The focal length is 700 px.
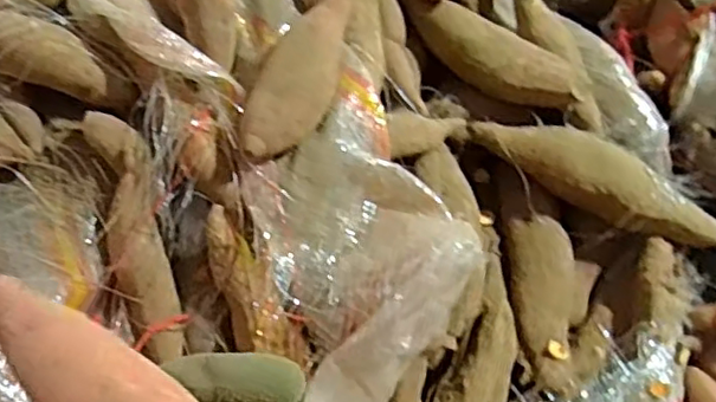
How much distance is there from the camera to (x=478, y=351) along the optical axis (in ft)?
1.746

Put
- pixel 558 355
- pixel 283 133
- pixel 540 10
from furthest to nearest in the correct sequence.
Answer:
pixel 540 10 → pixel 558 355 → pixel 283 133

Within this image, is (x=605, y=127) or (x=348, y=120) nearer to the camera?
(x=348, y=120)

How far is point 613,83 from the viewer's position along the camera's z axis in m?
0.596

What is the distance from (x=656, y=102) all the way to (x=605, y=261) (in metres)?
0.140

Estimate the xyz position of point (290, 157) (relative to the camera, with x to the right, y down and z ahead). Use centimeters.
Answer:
(-4.8, -3.1, 49.3)

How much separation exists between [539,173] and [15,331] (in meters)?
0.432

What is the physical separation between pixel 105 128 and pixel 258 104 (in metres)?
0.114

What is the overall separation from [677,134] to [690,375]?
0.619ft

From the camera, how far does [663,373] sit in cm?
53.3

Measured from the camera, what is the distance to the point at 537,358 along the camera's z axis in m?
0.545

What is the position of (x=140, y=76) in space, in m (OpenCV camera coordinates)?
(-0.159, -0.091, 0.495)

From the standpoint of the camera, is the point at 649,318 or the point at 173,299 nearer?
the point at 173,299

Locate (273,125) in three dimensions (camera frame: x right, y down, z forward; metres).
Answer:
(-0.057, -0.050, 0.464)

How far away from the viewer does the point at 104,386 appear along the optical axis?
247 millimetres

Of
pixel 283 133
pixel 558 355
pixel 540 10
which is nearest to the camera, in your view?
pixel 283 133

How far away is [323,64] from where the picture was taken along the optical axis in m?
0.474

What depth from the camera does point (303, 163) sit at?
0.486 m

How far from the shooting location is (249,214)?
47.3 centimetres

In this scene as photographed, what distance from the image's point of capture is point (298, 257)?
0.475 metres

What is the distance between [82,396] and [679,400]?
0.431 meters

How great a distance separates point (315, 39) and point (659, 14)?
1.157ft
